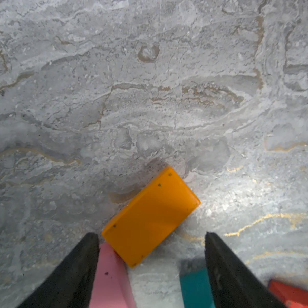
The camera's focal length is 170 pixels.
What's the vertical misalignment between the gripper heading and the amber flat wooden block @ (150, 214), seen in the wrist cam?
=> Up 0.5 centimetres.
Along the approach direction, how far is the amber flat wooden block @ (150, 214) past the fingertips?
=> Roughly 1.4 centimetres.
